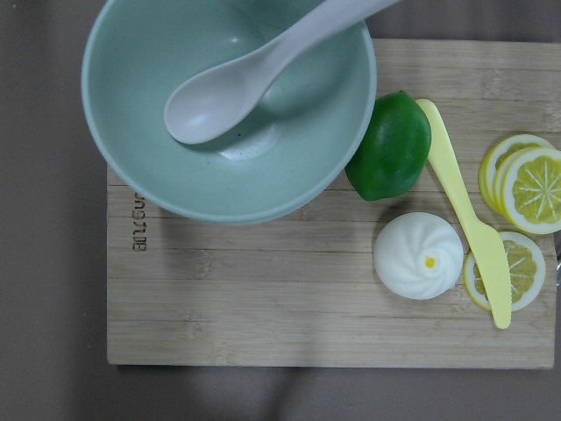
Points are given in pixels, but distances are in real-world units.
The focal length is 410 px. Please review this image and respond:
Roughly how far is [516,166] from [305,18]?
0.603 ft

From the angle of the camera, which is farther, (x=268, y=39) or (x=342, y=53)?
(x=268, y=39)

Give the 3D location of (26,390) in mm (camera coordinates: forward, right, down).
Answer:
(305, -193, 138)

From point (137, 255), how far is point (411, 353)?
211 mm

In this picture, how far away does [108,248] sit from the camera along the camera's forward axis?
0.291 m

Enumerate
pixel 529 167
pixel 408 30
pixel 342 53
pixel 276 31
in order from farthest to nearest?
pixel 408 30
pixel 529 167
pixel 276 31
pixel 342 53

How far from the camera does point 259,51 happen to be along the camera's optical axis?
207 mm

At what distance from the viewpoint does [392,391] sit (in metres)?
0.305

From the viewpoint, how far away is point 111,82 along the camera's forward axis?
7.84 inches

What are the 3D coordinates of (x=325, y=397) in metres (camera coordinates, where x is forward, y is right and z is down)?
(0.305, 0.033, 0.142)

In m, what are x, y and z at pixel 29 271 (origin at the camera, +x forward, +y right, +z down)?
(0.304, -0.190, 0.047)

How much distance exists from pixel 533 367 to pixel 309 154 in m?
0.238

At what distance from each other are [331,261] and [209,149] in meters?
0.121

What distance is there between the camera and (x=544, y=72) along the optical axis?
0.957 feet

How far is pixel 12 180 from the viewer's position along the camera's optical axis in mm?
304

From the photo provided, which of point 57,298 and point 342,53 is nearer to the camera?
point 342,53

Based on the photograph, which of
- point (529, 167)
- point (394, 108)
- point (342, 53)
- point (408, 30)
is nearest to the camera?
point (342, 53)

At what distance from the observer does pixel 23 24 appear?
0.988ft

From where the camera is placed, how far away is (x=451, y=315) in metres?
0.296

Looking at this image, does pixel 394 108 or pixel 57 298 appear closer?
pixel 394 108

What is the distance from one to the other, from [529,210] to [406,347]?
129 millimetres

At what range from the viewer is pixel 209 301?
29.3cm

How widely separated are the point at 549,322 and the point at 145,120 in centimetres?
31.1
